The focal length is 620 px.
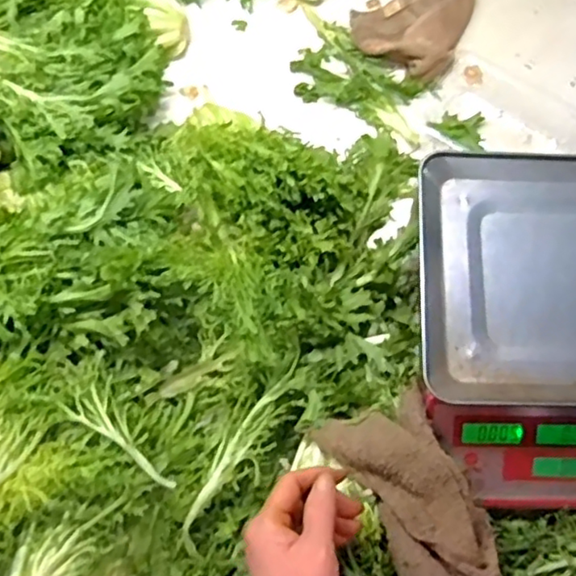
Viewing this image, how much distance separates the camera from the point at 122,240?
1.926ft

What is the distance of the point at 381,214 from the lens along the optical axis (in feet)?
2.215

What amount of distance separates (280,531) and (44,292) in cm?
31.1

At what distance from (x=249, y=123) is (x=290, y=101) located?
90mm

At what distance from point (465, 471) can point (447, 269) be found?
18.2cm

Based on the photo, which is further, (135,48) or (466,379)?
(135,48)

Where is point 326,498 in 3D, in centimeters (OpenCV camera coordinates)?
(2.9, 15.1, 44.3)

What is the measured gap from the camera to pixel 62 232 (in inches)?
22.58

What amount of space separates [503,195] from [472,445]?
0.761 feet

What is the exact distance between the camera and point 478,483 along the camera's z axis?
544 millimetres

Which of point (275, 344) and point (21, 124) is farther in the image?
point (21, 124)

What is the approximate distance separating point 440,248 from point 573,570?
1.032 feet

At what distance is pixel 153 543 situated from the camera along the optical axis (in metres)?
0.524

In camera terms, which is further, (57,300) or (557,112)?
(557,112)

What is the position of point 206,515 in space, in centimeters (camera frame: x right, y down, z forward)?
(-7.1, 20.3, 56.1)

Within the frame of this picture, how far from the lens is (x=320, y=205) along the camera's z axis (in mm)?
589

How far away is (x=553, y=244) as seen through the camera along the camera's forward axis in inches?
21.72

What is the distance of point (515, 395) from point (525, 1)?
1.785 ft

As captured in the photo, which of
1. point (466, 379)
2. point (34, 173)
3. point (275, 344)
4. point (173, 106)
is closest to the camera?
point (466, 379)

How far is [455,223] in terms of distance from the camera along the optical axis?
557 mm

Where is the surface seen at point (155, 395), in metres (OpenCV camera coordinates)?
(-0.124, 0.103, 0.605)

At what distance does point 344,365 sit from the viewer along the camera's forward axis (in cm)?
56.5

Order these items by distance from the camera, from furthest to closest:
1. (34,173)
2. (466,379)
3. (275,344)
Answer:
(34,173) > (275,344) > (466,379)
